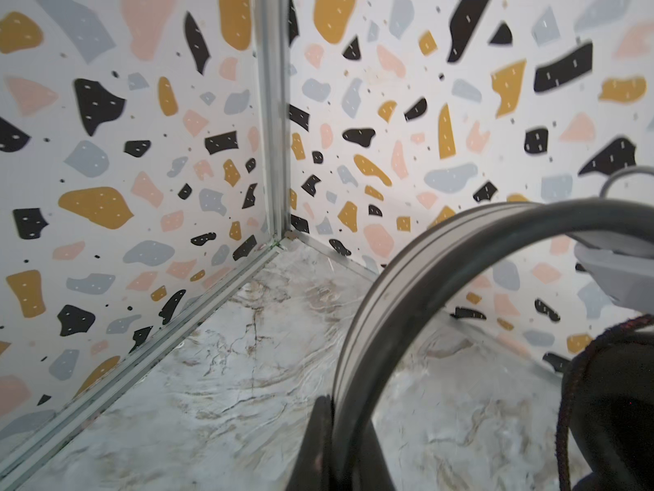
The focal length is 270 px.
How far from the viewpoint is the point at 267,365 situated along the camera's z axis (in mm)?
359

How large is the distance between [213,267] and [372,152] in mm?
314

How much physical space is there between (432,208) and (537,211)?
34.4 cm

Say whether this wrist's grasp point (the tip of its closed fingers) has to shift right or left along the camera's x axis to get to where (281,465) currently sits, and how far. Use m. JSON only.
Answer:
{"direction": "left", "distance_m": 0.053}

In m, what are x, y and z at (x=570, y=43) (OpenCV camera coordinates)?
(0.215, -0.166, 0.237)

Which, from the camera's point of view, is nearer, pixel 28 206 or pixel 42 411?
pixel 28 206

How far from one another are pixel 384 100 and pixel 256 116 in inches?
7.61

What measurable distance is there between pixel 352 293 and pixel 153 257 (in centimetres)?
28.8

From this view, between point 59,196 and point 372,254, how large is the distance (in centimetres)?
40.1

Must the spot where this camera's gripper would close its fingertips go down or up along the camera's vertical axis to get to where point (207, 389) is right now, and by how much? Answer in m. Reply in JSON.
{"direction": "down", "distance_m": 0.108}

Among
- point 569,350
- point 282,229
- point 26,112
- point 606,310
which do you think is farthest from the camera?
point 282,229

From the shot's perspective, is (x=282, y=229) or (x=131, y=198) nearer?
(x=131, y=198)

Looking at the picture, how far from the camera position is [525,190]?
0.310 m

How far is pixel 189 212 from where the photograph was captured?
398 millimetres

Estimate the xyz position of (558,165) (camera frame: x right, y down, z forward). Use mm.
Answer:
(247, -80, 281)

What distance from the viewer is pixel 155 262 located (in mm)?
385

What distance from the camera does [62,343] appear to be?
325mm

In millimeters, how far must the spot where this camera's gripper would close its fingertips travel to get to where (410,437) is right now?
287

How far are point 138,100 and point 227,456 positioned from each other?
0.356 metres

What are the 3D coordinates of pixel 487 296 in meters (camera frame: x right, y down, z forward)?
(0.248, 0.075, 0.406)

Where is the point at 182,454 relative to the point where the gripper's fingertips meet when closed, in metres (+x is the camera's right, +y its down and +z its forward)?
(-0.156, 0.149, 0.197)

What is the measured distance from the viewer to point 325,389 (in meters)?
0.342

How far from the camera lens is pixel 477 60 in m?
0.278

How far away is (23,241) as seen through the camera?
266mm

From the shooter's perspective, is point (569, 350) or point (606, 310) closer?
point (606, 310)

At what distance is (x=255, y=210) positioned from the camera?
0.511m

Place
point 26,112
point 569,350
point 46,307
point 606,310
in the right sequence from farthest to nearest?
1. point 569,350
2. point 606,310
3. point 46,307
4. point 26,112
